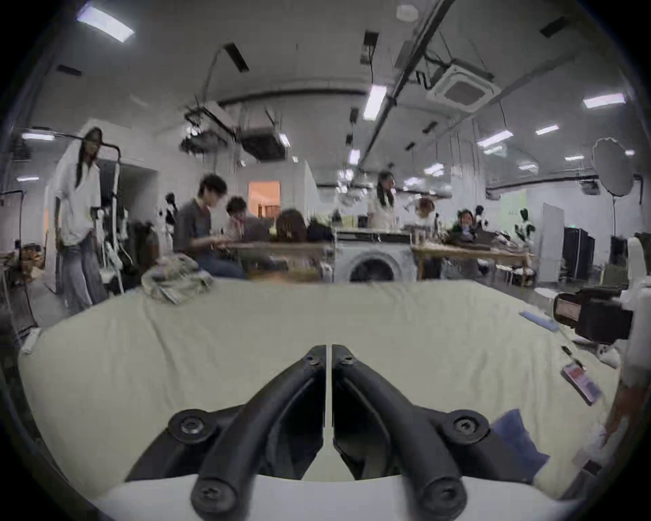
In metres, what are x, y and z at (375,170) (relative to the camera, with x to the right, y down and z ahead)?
(2.049, -3.761, 7.300)

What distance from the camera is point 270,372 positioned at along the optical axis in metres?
0.34

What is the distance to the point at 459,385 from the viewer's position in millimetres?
271

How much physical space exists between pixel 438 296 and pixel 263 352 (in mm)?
761

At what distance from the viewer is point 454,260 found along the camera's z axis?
2247 mm

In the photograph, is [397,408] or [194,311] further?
[194,311]

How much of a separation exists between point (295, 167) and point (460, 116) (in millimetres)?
6014

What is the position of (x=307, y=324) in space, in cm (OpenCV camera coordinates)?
(-5.5, 19.1, 56.1)

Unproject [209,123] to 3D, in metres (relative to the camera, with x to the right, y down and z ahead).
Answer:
(-3.230, -3.814, 3.843)

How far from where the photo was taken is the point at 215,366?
1.076 feet

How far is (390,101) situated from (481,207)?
2.99 metres

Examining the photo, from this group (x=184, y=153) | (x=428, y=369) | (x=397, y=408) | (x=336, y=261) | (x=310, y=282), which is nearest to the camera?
(x=397, y=408)

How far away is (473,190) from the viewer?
4.89m

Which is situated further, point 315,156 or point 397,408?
point 315,156

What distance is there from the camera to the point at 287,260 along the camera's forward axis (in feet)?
6.94

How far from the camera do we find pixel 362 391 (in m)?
0.07

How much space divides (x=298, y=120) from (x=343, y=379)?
7532 mm

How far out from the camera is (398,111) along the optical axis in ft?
16.16

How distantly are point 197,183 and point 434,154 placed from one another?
8.46 meters

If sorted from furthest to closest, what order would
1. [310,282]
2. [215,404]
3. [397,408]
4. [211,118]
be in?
[211,118] → [310,282] → [215,404] → [397,408]

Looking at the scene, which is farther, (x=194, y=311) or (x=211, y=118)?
(x=211, y=118)

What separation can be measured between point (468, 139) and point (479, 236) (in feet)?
19.01

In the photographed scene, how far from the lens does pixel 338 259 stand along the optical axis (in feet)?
4.60
